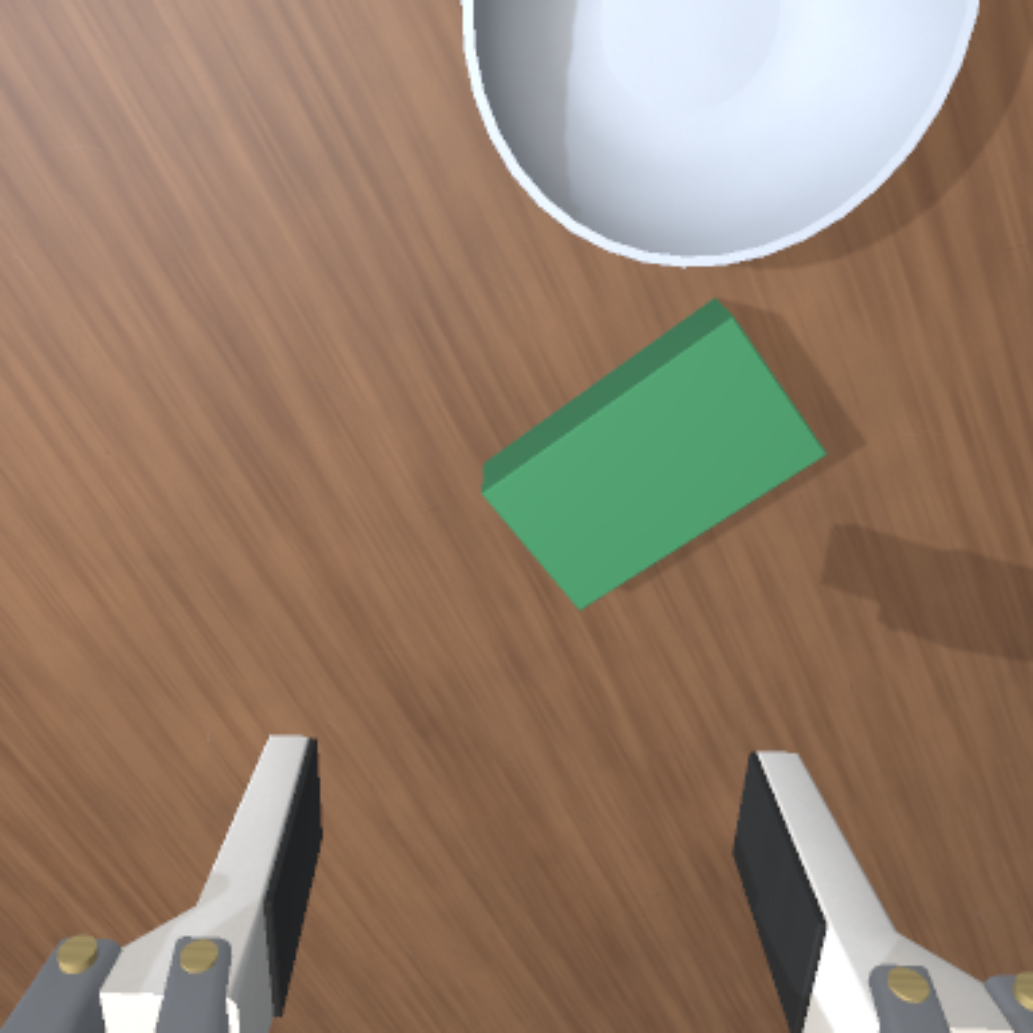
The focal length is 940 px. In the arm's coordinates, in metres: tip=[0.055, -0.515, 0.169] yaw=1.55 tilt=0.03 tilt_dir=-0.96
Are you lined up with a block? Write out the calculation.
Block: pixel (649, 455)
Spot straight below the gripper: (519, 416)
Offset right in the image ≈ 0.043 m
Offset up in the image ≈ -0.002 m
Image right, in the arm's axes = (cos(yaw), sin(yaw)) = (cos(1.55), sin(1.55)) = (0.021, 1.000)
Image up, in the arm's axes = (-sin(yaw), cos(yaw)) = (-1.000, 0.021)
Move = offset right * image right + offset up * image up = 0.043 * (0.021, 1.000) + (-0.002) * (-1.000, 0.021) = (0.003, 0.043) m
Goal = tip + move = (0.055, -0.515) + (0.003, 0.043) = (0.058, -0.472) m
Distance to move = sqrt(0.003^2 + 0.043^2) = 0.043 m
Lined up (within 0.02 m)? 0.043 >= 0.02, so no
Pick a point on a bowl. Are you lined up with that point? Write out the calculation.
Bowl: pixel (708, 111)
Spot straight below the gripper: (519, 416)
Offset right in the image ≈ 0.055 m
Offset up in the image ≈ 0.104 m
Image right, in the arm's axes = (cos(yaw), sin(yaw)) = (cos(1.55), sin(1.55)) = (0.021, 1.000)
Image up, in the arm's axes = (-sin(yaw), cos(yaw)) = (-1.000, 0.021)
Move = offset right * image right + offset up * image up = 0.055 * (0.021, 1.000) + 0.104 * (-1.000, 0.021) = (-0.103, 0.057) m
Goal = tip + move = (0.055, -0.515) + (-0.103, 0.057) = (-0.048, -0.458) m
Distance to move = sqrt((-0.103)^2 + 0.057^2) = 0.118 m
Lined up (within 0.02 m)? 0.118 >= 0.02, so no
